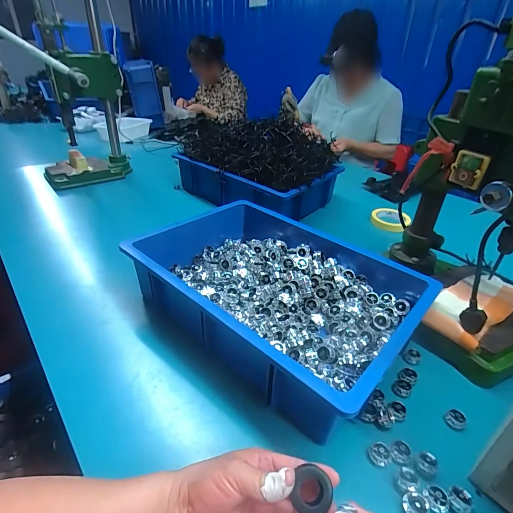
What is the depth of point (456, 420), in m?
0.428
